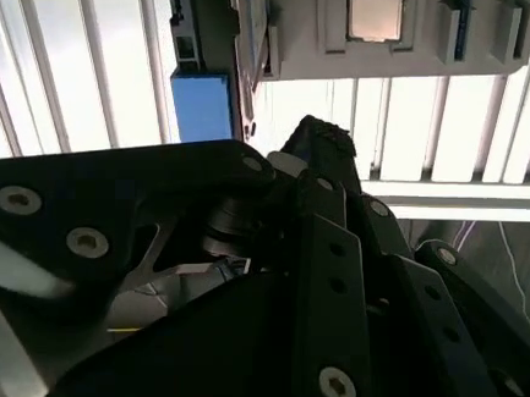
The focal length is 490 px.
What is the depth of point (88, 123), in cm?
36.3
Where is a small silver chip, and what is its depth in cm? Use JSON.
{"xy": [377, 5], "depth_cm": 29.3}
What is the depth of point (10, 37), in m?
0.33
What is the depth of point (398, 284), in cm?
9.6
